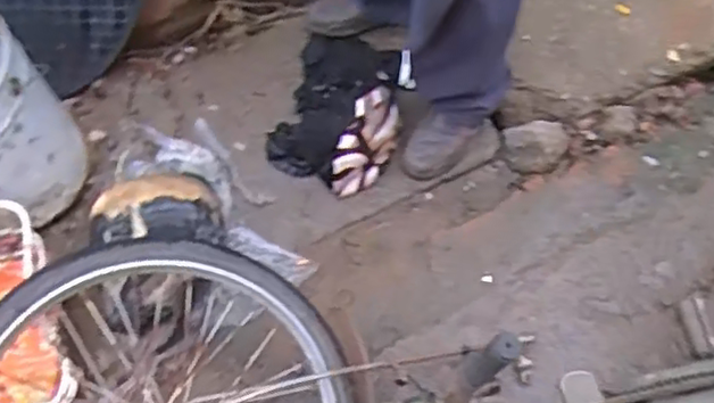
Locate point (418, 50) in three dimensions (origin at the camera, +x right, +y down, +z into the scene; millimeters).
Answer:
(93, -227, 1135)

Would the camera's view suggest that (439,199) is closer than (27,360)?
No

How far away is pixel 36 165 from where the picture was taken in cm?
122.2

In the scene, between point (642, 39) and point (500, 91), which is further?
point (642, 39)

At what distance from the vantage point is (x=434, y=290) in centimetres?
133.3

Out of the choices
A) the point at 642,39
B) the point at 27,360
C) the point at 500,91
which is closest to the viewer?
the point at 27,360

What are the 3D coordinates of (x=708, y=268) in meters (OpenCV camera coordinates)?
(0.609, 0.115, 1.303)

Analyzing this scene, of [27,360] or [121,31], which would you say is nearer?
[27,360]

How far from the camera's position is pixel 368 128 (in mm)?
1312

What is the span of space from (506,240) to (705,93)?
530 millimetres

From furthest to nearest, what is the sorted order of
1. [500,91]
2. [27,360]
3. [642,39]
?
[642,39] → [500,91] → [27,360]

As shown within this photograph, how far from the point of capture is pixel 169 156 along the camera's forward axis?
138.3 centimetres

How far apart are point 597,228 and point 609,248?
1.66 inches

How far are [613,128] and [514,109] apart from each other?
0.19m

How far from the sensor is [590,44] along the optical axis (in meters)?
1.50

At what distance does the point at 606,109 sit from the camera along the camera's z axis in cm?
144.1

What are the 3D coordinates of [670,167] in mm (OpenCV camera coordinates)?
(580, -62, 1394)

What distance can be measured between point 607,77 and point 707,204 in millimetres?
305

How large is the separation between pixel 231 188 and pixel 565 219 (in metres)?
0.61

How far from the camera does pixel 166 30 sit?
147.1 centimetres

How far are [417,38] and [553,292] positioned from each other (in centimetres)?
50.6

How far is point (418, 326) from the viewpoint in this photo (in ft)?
4.27

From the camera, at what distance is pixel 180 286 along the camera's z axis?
1.16 m
